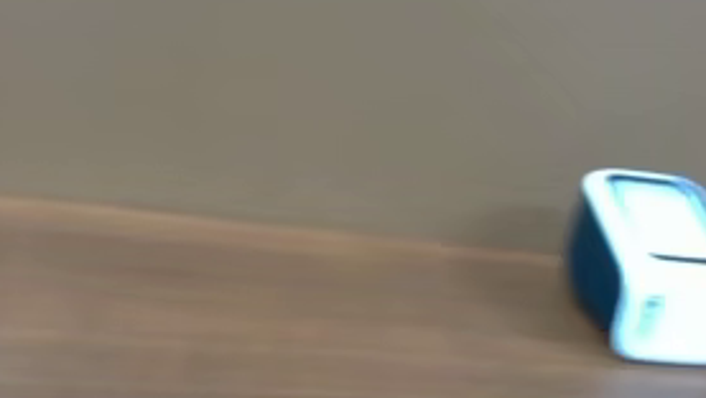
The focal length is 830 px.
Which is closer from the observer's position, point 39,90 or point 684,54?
point 39,90

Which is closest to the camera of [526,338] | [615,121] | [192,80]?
[526,338]

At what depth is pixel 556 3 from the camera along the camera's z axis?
60.3 cm

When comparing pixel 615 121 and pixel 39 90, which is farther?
pixel 615 121

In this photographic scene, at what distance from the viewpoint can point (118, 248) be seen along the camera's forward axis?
552mm

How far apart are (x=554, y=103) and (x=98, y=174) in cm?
33.9

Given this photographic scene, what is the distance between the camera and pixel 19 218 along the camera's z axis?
56.6 centimetres

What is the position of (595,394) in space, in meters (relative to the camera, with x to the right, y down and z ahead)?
(0.142, 0.116, 0.491)

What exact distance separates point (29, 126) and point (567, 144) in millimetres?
396

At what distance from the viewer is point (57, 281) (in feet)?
1.630

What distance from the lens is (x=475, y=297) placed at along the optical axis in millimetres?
582

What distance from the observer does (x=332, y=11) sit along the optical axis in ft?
1.916

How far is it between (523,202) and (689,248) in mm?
143

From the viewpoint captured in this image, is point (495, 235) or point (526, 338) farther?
point (495, 235)

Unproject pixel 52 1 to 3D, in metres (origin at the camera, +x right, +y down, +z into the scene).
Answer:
(-0.201, -0.131, 0.555)

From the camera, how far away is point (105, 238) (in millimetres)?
564

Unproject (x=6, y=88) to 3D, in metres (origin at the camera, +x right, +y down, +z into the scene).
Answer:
(-0.243, -0.077, 0.572)

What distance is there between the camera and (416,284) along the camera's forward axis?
58.3 centimetres

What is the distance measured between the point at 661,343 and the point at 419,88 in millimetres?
239

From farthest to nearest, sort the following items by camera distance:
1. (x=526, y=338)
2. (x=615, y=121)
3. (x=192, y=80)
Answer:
(x=615, y=121) → (x=192, y=80) → (x=526, y=338)

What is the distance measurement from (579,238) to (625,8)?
0.162 metres

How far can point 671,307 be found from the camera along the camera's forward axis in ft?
1.721

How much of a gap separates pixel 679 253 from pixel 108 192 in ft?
1.304
